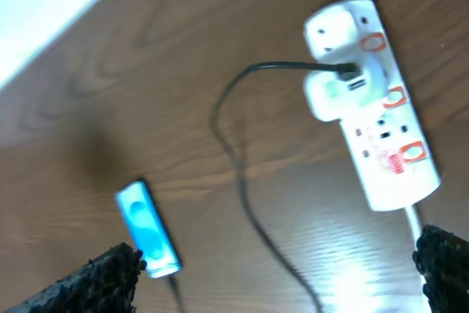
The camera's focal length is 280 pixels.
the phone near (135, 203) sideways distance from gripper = 21.5 centimeters to the left
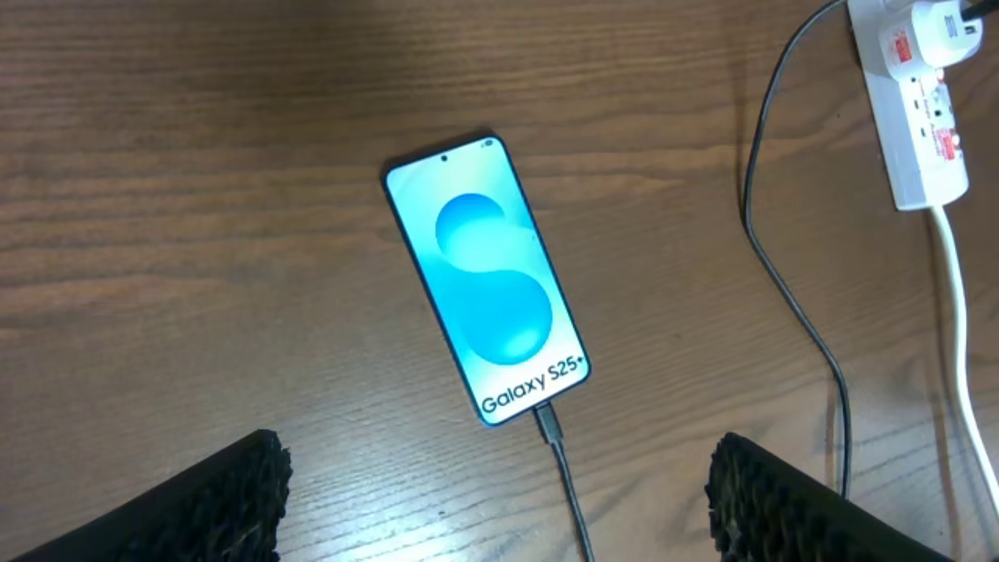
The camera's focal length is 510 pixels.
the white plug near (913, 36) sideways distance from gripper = 29.1 centimeters to the right
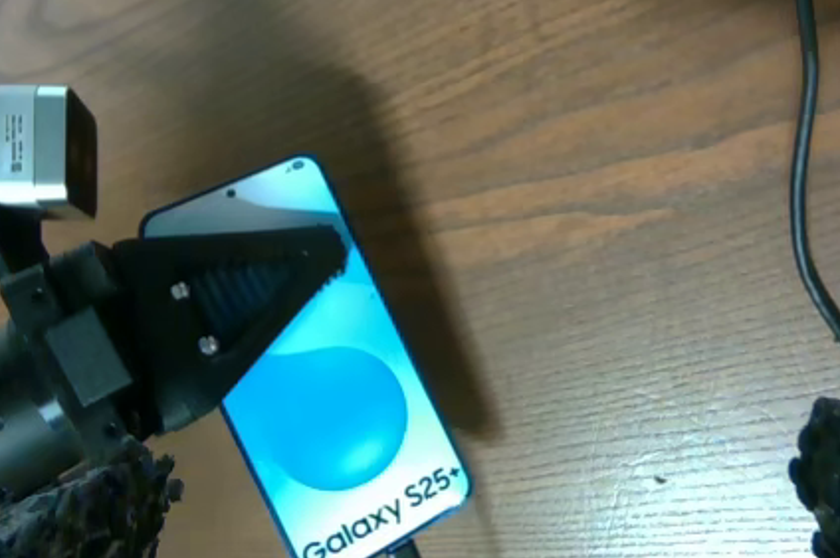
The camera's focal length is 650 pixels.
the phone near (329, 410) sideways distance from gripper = 4.8 centimeters to the left
